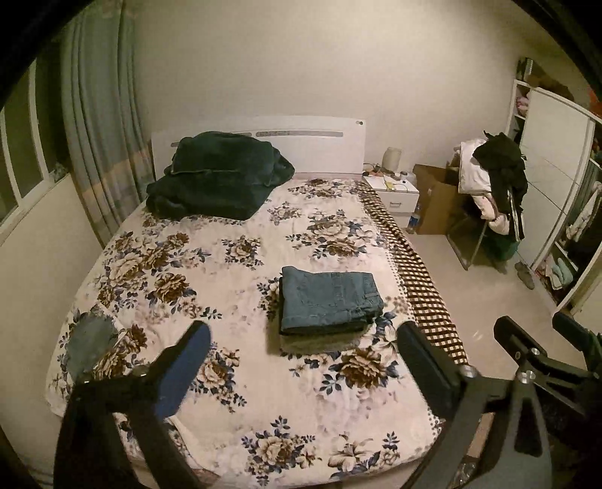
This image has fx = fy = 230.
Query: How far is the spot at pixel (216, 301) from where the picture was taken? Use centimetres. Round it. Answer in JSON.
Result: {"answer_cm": 82}
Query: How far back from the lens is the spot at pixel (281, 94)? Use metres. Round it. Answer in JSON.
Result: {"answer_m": 1.45}
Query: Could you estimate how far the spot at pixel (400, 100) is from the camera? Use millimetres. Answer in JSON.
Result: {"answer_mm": 1519}
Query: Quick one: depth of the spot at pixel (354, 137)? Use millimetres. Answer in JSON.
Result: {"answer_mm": 1691}
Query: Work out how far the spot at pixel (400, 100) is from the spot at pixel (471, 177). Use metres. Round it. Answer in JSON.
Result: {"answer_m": 0.87}
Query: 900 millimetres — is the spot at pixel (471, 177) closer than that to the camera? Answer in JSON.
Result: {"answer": false}
